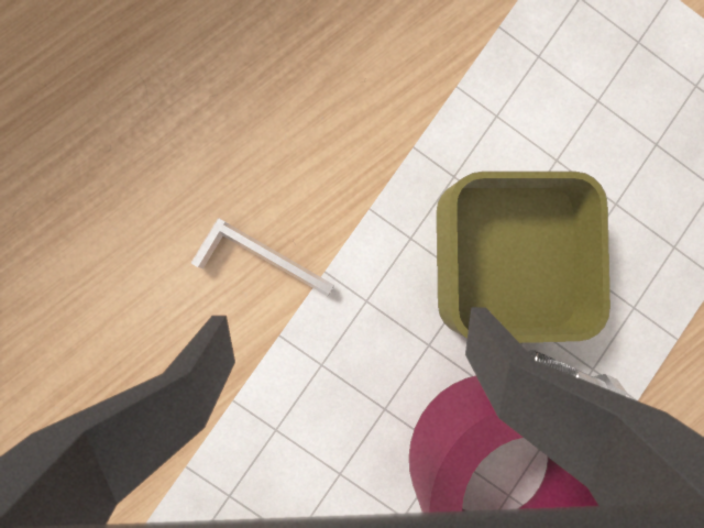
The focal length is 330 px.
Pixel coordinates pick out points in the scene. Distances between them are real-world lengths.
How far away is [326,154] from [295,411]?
16.8 centimetres

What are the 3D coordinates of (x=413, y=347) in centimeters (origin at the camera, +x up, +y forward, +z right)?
(-5.4, 21.5, 4.0)

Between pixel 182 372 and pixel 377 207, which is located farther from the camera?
pixel 377 207

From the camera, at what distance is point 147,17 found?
21.2 centimetres

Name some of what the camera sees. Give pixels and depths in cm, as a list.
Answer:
- tray (525, 254): 21.6 cm
- hex key (259, 251): 20.4 cm

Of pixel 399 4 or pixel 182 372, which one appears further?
pixel 399 4

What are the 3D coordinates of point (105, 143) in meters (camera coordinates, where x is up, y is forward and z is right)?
(0.077, 0.209, -0.157)

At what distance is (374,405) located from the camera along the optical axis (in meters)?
0.213

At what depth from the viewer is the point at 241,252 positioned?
0.696 ft

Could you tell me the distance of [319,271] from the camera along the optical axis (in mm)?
214

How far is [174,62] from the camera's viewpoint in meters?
0.212

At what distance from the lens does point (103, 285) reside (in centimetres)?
20.8

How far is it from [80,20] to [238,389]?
0.256 m

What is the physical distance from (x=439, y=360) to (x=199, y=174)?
197mm

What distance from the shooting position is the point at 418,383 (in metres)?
0.214

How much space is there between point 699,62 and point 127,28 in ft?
1.257

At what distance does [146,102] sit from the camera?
8.30 inches
